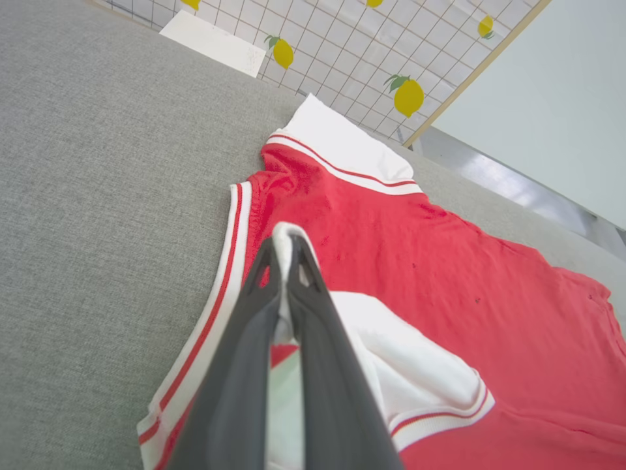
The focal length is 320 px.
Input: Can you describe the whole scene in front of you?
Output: A red piece of clothing with white parts and striped edging is spread on a grey, fabric-like surface, and my dark gripper fingers are holding a fold of its white fabric. Behind it is a white grid pattern decorated with yellow lemons. A smooth, pale panel is at the upper right.
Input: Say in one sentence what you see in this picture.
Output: My gripper is pinching a bit of white fabric on a red garment with white, red-striped trim, which is lying on a grey surface.
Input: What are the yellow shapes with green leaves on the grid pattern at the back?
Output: They are lemons printed on the grid-patterned surface.
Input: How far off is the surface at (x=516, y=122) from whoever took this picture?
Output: 42.7 inches
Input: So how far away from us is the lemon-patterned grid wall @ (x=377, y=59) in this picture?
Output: 30.2 inches
